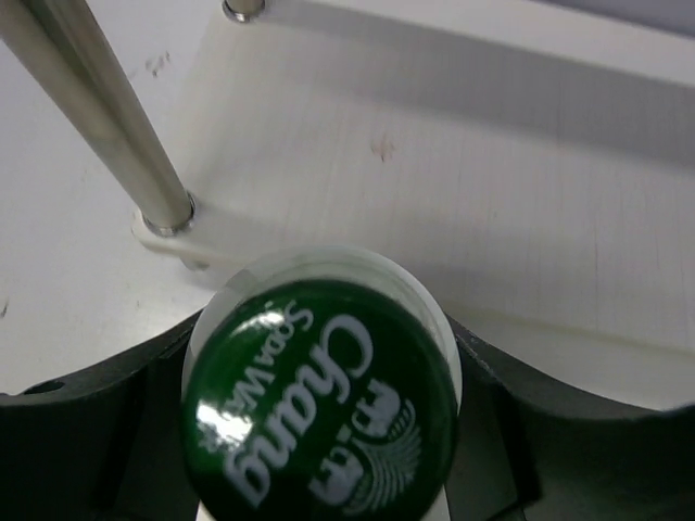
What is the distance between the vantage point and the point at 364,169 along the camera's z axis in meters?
0.252

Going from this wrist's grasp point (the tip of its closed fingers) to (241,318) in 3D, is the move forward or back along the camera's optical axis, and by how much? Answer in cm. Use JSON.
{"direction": "back", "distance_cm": 7.1}

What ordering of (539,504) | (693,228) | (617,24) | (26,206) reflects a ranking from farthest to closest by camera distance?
(617,24) → (26,206) → (693,228) → (539,504)

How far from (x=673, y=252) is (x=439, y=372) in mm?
254

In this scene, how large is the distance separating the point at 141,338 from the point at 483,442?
0.249 metres

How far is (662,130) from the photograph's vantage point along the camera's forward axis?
28.4cm

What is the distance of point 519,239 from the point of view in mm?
248

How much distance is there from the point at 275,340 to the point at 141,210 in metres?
0.166

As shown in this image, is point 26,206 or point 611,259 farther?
point 26,206

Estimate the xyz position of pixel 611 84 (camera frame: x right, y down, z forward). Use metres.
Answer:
(0.185, -0.125, 0.293)

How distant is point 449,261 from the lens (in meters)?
0.239

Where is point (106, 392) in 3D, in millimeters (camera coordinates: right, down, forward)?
(-41, 22, 71)

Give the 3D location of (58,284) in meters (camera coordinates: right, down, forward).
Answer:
(-0.190, 0.014, 0.278)

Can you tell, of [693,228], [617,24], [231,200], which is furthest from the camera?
[617,24]

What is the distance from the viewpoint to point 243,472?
2.86 inches

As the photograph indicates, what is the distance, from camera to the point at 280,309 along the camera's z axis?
0.252 ft

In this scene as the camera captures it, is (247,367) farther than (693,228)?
No

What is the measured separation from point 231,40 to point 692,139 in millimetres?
314

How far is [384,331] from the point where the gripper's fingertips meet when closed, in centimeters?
7.4

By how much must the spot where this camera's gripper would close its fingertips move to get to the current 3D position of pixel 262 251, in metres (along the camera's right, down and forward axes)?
(-0.039, -0.024, 0.080)

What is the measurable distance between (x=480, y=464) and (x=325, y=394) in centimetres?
3.6

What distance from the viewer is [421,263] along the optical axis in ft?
0.779

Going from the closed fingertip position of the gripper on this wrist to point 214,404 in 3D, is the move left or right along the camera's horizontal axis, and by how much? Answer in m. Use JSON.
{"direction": "left", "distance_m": 0.018}

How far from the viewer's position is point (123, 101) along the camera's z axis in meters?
0.145

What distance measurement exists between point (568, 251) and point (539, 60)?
0.464ft

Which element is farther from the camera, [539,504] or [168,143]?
[168,143]

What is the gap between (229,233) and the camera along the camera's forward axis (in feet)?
0.759
